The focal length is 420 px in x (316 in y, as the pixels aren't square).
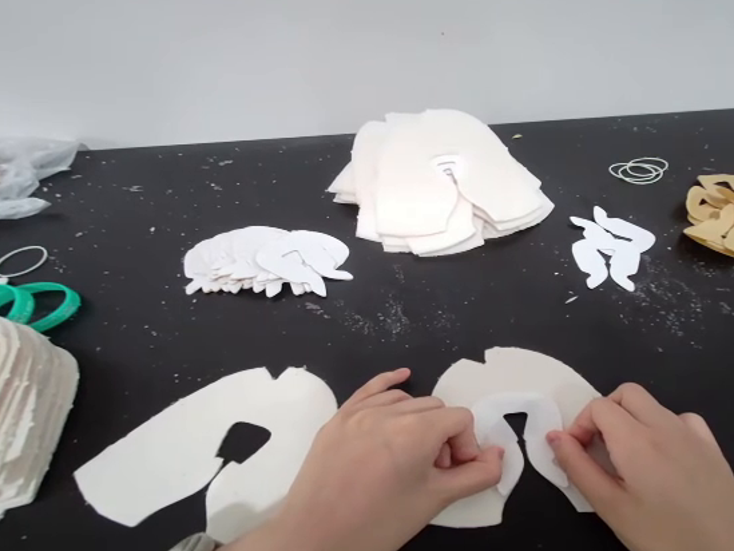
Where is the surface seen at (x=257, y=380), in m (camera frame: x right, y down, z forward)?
(-0.073, 0.097, 0.295)

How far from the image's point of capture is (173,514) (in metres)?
0.239

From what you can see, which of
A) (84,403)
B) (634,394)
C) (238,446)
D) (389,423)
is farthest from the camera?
(84,403)

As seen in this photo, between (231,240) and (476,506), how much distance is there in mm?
324

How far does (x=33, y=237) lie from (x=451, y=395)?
448mm

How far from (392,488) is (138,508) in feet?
0.528

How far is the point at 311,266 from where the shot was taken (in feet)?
1.200

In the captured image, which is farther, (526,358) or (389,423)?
(526,358)

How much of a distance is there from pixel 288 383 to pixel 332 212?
0.232 m

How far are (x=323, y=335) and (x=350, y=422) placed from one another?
12.3 cm

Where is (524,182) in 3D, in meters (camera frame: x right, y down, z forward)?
(0.143, -0.112, 0.372)

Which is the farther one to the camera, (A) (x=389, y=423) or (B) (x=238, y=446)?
(B) (x=238, y=446)

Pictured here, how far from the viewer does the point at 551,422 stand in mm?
230

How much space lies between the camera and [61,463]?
27.5 centimetres

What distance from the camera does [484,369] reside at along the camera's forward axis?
0.268m

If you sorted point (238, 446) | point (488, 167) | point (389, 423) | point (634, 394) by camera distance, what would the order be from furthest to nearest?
point (488, 167), point (238, 446), point (634, 394), point (389, 423)

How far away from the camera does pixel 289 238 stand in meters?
0.384

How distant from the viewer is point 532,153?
18.60 inches

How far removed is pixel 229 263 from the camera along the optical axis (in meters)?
0.363

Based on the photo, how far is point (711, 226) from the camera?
340 millimetres

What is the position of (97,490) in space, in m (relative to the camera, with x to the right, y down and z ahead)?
(-0.154, 0.166, 0.256)

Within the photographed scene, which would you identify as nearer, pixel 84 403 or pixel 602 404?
pixel 602 404

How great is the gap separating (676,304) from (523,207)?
168 millimetres
